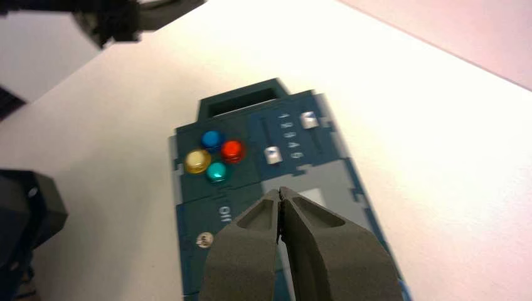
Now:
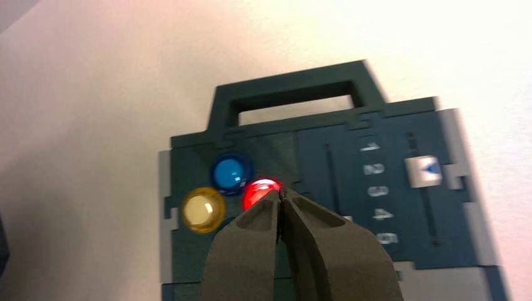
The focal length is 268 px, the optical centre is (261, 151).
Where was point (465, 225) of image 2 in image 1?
[333, 142]
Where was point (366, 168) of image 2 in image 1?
[282, 125]
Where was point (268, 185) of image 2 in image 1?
[233, 141]
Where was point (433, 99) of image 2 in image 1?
[311, 90]
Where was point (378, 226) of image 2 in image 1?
[291, 149]
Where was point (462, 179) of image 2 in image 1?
[329, 122]
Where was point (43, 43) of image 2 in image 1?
[71, 102]
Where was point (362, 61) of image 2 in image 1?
[275, 78]
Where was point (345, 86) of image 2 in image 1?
[267, 92]
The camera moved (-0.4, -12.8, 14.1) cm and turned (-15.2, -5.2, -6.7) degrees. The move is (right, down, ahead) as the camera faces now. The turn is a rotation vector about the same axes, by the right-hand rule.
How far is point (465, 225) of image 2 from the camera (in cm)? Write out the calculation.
In image 1: (333, 142)
Lens distortion: small
With the camera's turn undone = (333, 142) rotated by (15.2, 5.2, 6.7) degrees = (369, 78)
Disparity in y = 78 - 225 = -147 px
Pixels from centre = 78 - 151 = -73 px
Depth = (focal length * move down - pixels from centre * move ahead) / disparity = (268 * (-12.8) - (-73) * 14.1) / (-147) = (-3430.4 - (-1029.3)) / (-147) = -2401.1 / (-147) = 16.3 cm
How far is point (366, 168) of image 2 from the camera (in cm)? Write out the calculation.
In image 1: (282, 125)
Lens distortion: small
With the camera's turn undone = (282, 125) rotated by (15.2, 5.2, 6.7) degrees = (316, 53)
Disparity in y = 53 - 168 = -115 px
Pixels from centre = 53 - 151 = -98 px
Depth = (focal length * move down - pixels from centre * move ahead) / disparity = (268 * (-12.8) - (-98) * 14.1) / (-115) = (-3430.4 - (-1381.8)) / (-115) = -2048.6 / (-115) = 17.8 cm
